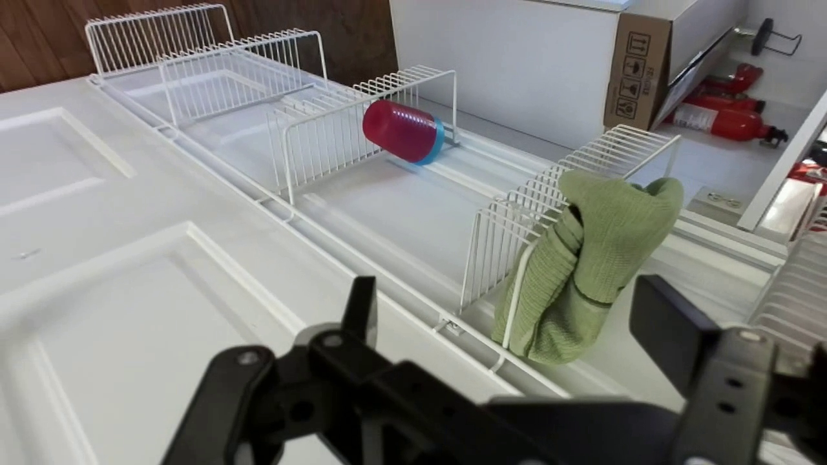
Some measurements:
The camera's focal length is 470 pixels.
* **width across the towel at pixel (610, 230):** 6.4 cm
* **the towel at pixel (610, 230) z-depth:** 30.2 cm
